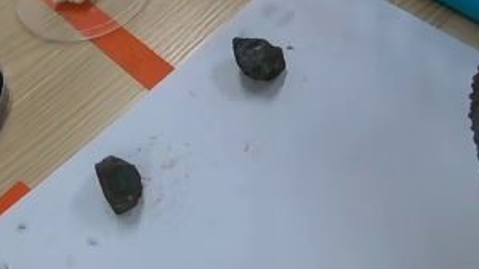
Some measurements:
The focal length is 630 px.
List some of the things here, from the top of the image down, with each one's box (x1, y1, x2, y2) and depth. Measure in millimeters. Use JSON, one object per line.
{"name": "black rock", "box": [232, 37, 285, 82], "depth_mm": 321}
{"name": "black rock", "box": [95, 155, 143, 215], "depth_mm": 291}

